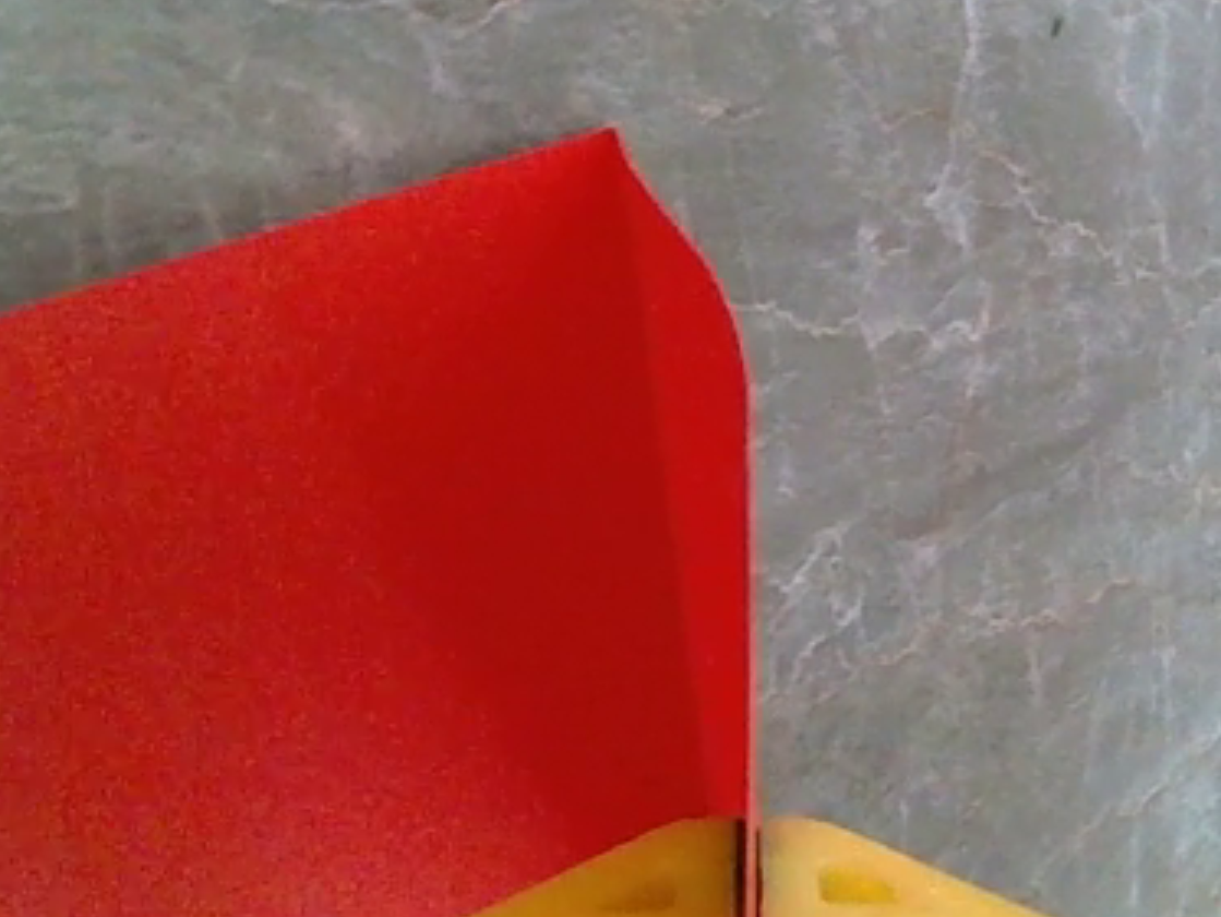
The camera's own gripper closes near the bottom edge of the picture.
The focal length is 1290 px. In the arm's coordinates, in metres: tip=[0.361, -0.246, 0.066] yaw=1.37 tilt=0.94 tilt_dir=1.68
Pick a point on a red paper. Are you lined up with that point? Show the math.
Red paper: at (204, 620)
Where the gripper would land, going straight down: (404, 733)
Error right in the image ≈ -0.018 m
Error up in the image ≈ 0.016 m
Image right, in the arm's axes = (cos(yaw), sin(yaw)) = (cos(1.37), sin(1.37)) = (0.199, 0.980)
Image up, in the arm's axes = (-sin(yaw), cos(yaw)) = (-0.980, 0.199)
Move = error right × image right + error up × image up = -0.018 × (0.199, 0.980) + 0.016 × (-0.980, 0.199) = (-0.019, -0.014) m
Goal = tip + move = (0.361, -0.246) + (-0.019, -0.014) = (0.342, -0.260) m
Distance to move = √((-0.019)² + (-0.014)²) = 0.024 m
Lined up (within 0.02 m)? 0.024 ≥ 0.02, so no
